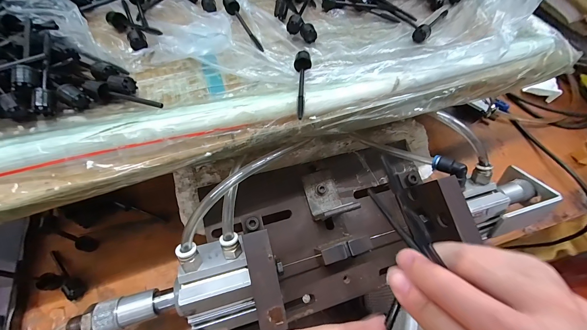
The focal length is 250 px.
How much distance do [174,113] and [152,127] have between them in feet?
0.058

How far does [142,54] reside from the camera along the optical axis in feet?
0.737

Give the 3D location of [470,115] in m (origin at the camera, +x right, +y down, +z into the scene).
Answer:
(0.291, -0.081, 0.416)

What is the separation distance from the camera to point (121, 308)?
0.629 ft

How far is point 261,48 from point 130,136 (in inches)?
5.75

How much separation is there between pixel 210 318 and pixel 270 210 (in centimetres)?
10.7

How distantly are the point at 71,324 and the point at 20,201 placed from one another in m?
0.098

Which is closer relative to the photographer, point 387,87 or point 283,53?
point 387,87

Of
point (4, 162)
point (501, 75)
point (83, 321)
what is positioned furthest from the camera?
point (501, 75)

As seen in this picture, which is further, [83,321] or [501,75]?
[501,75]

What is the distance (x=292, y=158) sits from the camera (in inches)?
11.83

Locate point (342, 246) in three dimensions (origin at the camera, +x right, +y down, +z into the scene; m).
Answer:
(0.046, 0.076, 0.236)

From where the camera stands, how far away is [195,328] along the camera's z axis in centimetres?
19.4

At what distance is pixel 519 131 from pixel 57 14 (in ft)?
2.031

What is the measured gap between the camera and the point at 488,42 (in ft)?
0.733

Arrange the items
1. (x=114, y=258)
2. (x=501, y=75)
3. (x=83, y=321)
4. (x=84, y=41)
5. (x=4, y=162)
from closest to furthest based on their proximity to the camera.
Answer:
(x=4, y=162)
(x=83, y=321)
(x=84, y=41)
(x=501, y=75)
(x=114, y=258)

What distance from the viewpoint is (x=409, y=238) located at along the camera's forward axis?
0.493 ft

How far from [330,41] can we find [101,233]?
330 millimetres

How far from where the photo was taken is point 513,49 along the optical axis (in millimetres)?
259

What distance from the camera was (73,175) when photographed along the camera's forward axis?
167 millimetres

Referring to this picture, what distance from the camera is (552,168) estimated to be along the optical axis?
0.376 metres

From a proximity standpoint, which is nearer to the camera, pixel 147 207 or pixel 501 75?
pixel 501 75

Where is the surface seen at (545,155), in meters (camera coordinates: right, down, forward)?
(0.385, -0.014, 0.387)
